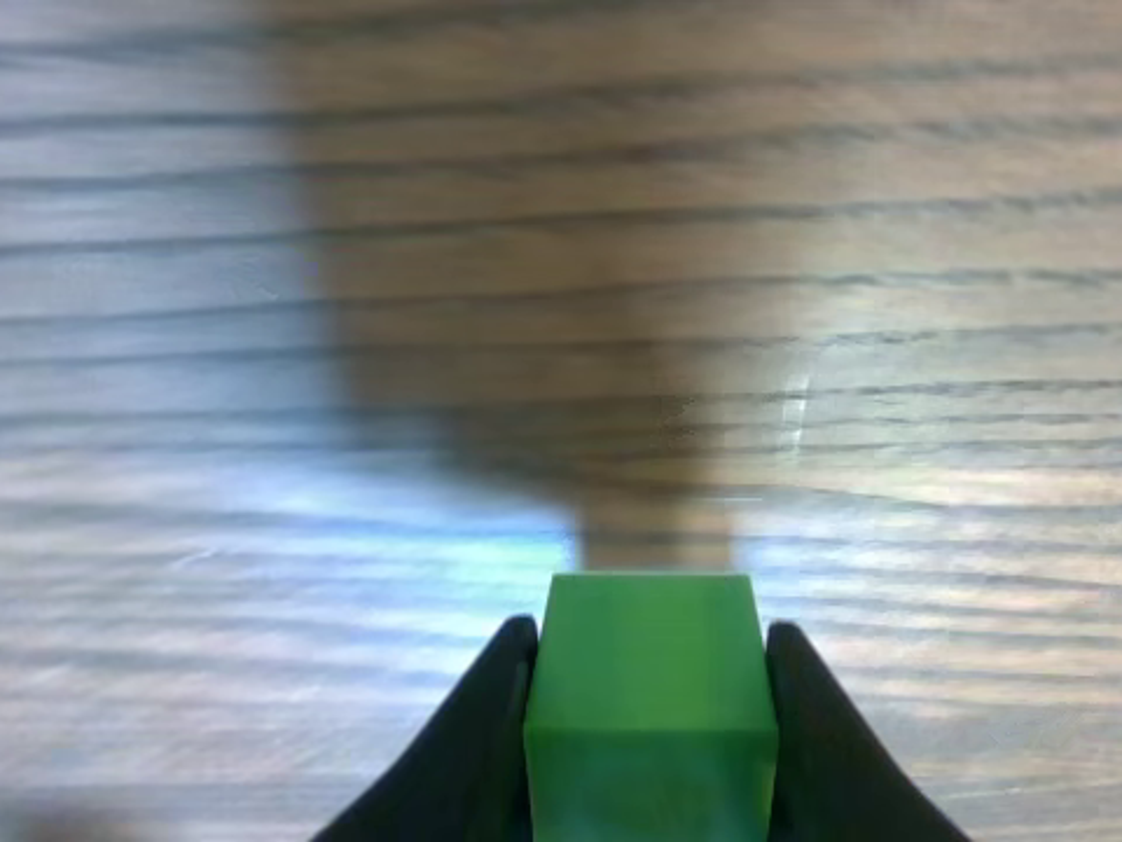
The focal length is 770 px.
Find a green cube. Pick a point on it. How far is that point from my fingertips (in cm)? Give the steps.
Where the fingertips would meet: pixel (654, 656), depth ≈ 9.8 cm
Green cube: pixel (653, 733), depth ≈ 7.3 cm
Ahead = object depth - fingertip depth = 7.3 - 9.8 = -2.5 cm
Right of the fingertips ≈ 0.0 cm
Down from the fingertips ≈ 0.0 cm
Straight-line distance = sqrt(ahead^2 + right^2 + down^2) = sqrt((-2.5)^2 + 0.0^2 + 0.0^2) = 2.5 cm
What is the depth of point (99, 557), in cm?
11.9
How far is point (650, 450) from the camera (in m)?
0.113
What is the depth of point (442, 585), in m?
0.123
